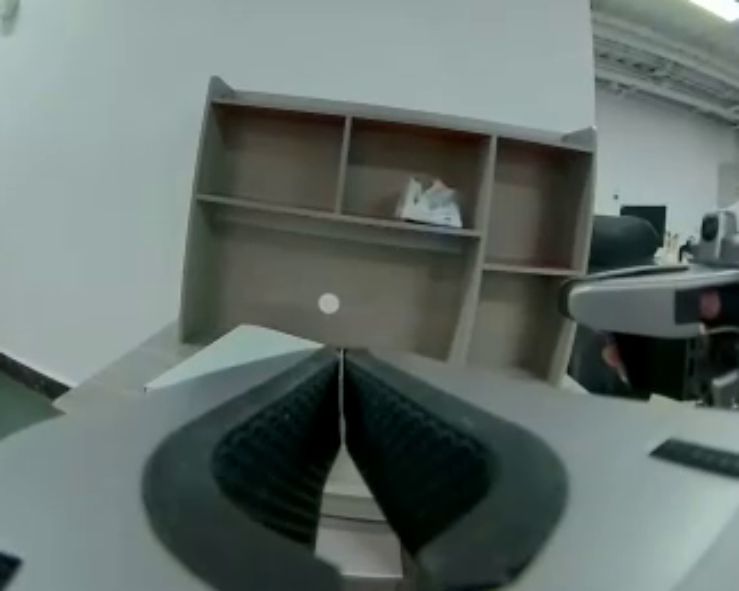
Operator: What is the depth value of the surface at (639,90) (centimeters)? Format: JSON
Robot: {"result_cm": 313.4}
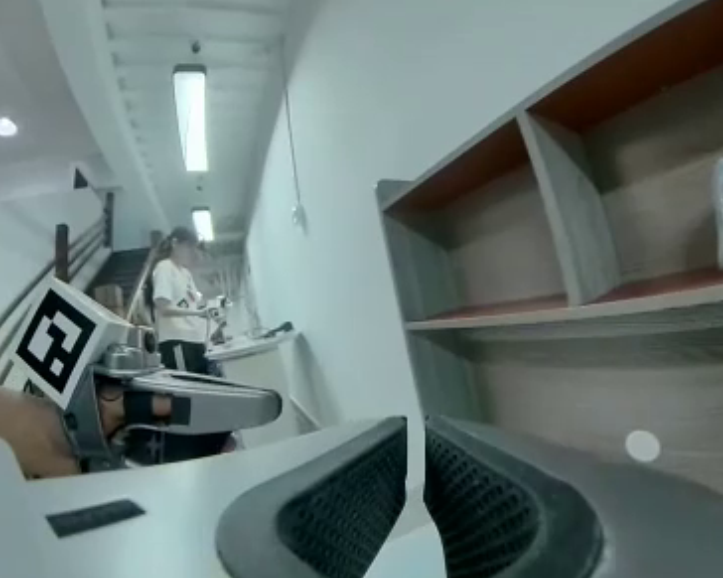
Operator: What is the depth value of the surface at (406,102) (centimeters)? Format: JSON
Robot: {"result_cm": 63.7}
